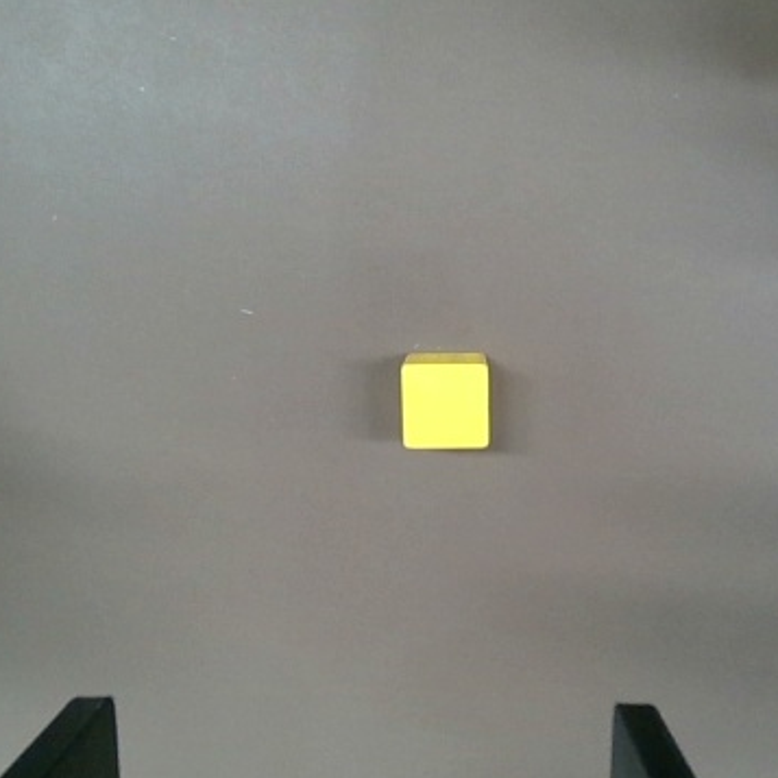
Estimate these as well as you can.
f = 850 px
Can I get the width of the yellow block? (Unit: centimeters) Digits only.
5.0
